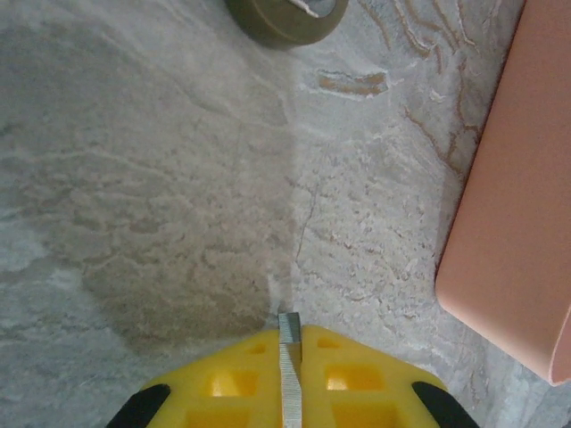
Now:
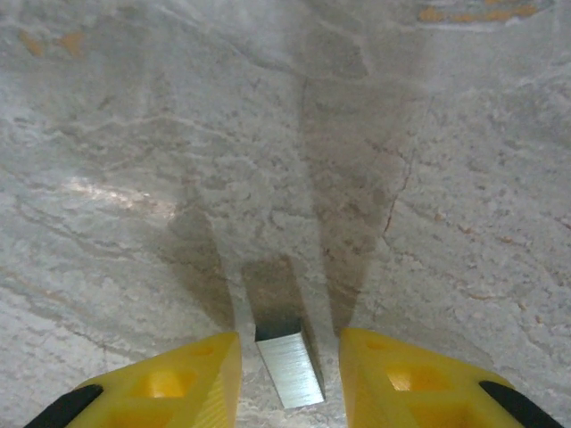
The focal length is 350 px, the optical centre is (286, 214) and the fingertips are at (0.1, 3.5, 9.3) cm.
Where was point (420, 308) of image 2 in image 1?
[321, 320]
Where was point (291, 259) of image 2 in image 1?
[220, 297]
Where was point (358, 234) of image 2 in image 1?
[277, 262]
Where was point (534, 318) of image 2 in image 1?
[386, 307]
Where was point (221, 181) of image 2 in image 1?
[154, 223]
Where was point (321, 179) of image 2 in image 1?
[250, 214]
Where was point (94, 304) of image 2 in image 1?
out of view
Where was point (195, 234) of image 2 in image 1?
[118, 289]
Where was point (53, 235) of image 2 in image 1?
out of view
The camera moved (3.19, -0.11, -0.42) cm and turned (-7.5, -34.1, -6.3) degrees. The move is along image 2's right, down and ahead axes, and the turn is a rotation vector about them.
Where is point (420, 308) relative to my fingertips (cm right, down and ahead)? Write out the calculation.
Same point in image 1: (321, 320)
Lens distortion: small
With the camera's turn undone = (321, 320) rotated by (7.5, 34.1, 6.3) degrees = (556, 310)
Disparity in x = 556 − 420 = 136 px
Pixels from centre = 556 − 286 = 270 px
Depth = (focal length × move right − pixels from centre × move ahead) ÷ disparity = (350 × 3.19 − 270 × (-0.42)) ÷ 136 = (1116.5 − (-113.4)) ÷ 136 = 1229.9 ÷ 136 = 9.0 cm
Right of the camera = (x − centre x) × depth ÷ focal length = (420 − 286) × 9.0 ÷ 350 = 3.4 cm
Down from the camera = (y − centre y) × depth ÷ focal length = (308 − 214) × 9.0 ÷ 350 = 2.4 cm
From the fingertips = (right, down, depth) − fingertips = (3.4, 2.4, 9.0) − (0.1, 3.5, 9.3) = (3.3, -1.1, -0.3) cm
Between the fingers? maybe
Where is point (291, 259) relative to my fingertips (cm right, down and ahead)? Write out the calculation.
Same point in image 1: (220, 297)
Lens distortion: small
With the camera's turn undone = (220, 297) rotated by (7.5, 34.1, 6.3) degrees = (430, 256)
Disparity in x = 430 − 291 = 139 px
Pixels from centre = 430 − 286 = 144 px
Depth = (focal length × move right − pixels from centre × move ahead) ÷ disparity = (350 × 3.19 − 144 × (-0.42)) ÷ 139 = (1116.5 − (-60.48)) ÷ 139 = 1176.98 ÷ 139 = 8.5 cm
Right of the camera = (x − centre x) × depth ÷ focal length = (291 − 286) × 8.5 ÷ 350 = 0.1 cm
Down from the camera = (y − centre y) × depth ÷ focal length = (259 − 214) × 8.5 ÷ 350 = 1.1 cm
From the fingertips = (right, down, depth) − fingertips = (0.1, 1.1, 8.5) − (0.1, 3.5, 9.3) = (0.0, -2.4, -0.8) cm
Between the fingers? no
